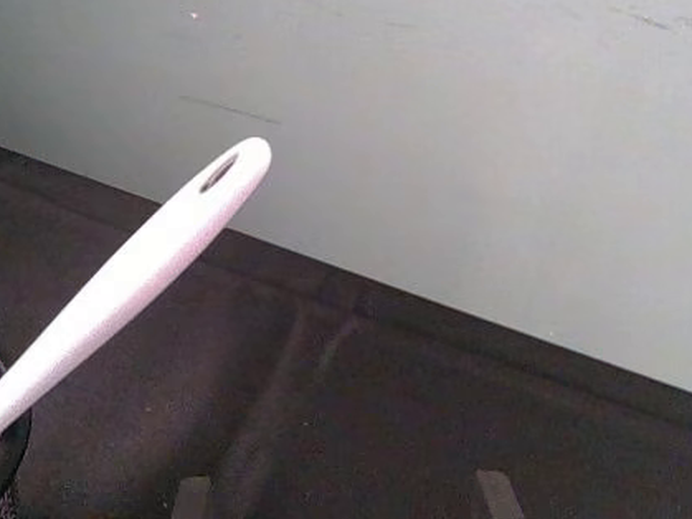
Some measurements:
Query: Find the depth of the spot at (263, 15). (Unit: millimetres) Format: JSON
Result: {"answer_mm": 652}
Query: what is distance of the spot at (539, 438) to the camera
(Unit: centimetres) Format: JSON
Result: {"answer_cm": 33.8}
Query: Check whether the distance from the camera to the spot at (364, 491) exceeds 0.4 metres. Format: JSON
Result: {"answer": false}
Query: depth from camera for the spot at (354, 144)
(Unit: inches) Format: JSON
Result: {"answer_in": 27.4}
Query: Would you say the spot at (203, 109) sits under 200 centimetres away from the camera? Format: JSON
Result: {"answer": true}
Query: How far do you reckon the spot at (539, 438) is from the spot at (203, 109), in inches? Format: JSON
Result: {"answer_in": 21.3}
